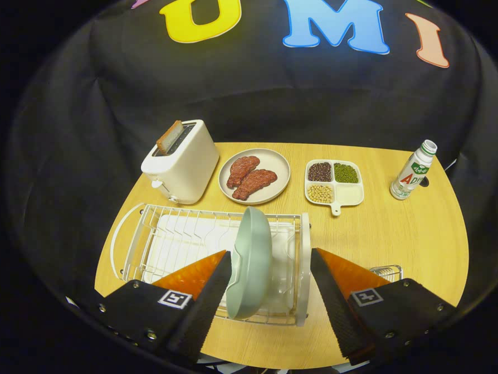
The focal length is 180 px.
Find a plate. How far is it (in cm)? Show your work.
Position in the image: (272, 161)
Edges: (218, 176), (289, 176)
Apparent size = 289 - 218 = 71 px
Real size ≈ 20.2 cm
Depth = focal length × real size / apparent size = 180 × 20.2 / 71 = 51.2 cm
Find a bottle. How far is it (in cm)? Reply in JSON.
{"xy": [413, 172], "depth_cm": 32.4}
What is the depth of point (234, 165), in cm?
52.5
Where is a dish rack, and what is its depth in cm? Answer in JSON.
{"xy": [180, 235], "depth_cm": 38.9}
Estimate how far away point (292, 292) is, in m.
0.29
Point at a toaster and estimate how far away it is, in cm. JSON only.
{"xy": [177, 171], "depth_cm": 37.3}
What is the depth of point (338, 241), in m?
0.36
